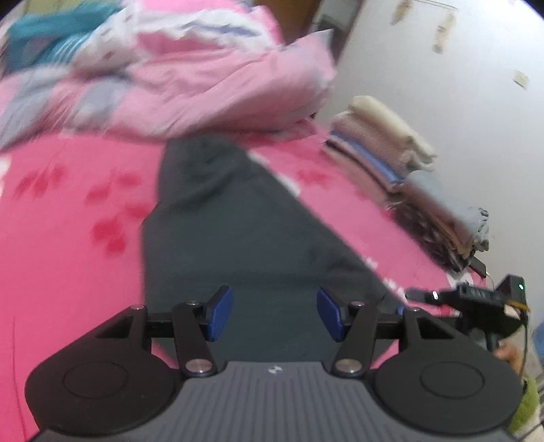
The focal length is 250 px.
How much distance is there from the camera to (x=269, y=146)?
68.3cm

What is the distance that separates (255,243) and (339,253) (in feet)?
0.455

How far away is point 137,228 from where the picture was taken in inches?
12.56

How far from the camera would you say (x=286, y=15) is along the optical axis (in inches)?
71.37

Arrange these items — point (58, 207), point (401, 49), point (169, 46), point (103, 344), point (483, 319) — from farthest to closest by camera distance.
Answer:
point (401, 49), point (169, 46), point (58, 207), point (483, 319), point (103, 344)

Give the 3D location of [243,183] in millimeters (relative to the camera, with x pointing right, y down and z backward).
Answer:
(-57, -91, -461)

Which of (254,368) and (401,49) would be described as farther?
(401,49)

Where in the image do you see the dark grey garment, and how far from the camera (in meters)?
[237,221], 0.381 meters

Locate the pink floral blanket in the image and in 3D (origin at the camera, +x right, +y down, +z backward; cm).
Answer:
(68, 255), at (-25.7, 2.9, -24.0)

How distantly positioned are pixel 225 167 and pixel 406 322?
44.1 centimetres

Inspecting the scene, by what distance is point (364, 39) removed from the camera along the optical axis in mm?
1491

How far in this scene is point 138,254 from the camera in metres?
0.287

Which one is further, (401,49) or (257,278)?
(401,49)

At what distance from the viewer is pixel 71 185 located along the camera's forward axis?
328 millimetres

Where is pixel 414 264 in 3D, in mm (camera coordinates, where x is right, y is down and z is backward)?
(296, 67, -472)

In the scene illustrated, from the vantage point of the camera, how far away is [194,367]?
0.060 m

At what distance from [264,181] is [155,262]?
0.274m

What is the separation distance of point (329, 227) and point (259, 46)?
1.953ft

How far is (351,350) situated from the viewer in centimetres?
6.7
